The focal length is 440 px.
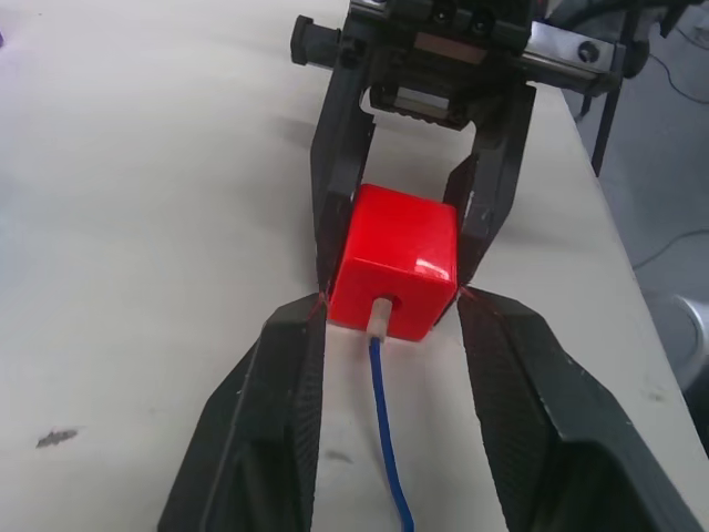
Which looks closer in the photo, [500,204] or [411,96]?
[500,204]

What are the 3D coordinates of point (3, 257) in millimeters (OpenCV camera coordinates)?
(-98, -2, 119)

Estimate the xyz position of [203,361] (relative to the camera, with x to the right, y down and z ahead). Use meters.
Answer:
(-0.039, 0.025, 0.110)

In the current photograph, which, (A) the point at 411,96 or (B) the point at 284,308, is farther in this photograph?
(A) the point at 411,96

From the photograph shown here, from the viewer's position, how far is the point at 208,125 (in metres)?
0.17

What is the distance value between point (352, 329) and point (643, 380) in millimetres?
90

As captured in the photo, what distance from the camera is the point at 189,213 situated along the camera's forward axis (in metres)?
0.14

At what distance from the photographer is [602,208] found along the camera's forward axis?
0.18 meters

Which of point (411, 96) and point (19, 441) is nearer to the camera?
point (19, 441)

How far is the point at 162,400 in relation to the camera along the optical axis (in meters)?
0.10

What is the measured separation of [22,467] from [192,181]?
93 millimetres

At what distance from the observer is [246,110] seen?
0.586 ft

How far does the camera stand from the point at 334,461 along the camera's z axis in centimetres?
10.1

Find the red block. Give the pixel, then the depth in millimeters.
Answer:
(396, 261), 105 millimeters

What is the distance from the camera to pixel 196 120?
0.555 ft

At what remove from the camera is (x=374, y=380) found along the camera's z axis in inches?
4.36

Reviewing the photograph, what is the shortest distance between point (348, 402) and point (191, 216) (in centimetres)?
7.7
